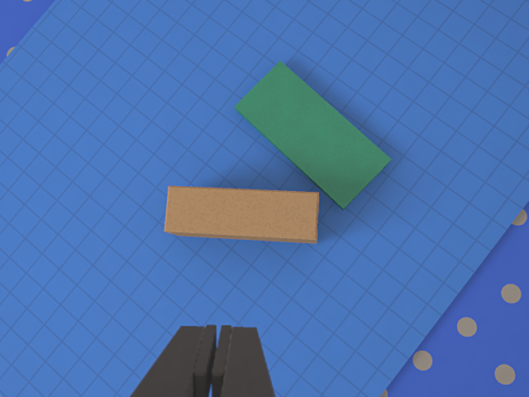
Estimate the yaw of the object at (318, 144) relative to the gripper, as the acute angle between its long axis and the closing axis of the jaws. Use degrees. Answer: 44°
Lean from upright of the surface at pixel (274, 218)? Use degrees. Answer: 90°
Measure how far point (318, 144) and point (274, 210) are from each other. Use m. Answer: 0.044 m
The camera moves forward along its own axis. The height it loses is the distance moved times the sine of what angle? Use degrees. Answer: 79°
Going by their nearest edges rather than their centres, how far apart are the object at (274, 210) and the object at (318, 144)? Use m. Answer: 0.005 m
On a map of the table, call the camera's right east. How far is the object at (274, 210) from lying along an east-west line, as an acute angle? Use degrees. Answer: 4°
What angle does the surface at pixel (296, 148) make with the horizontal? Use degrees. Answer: 0°
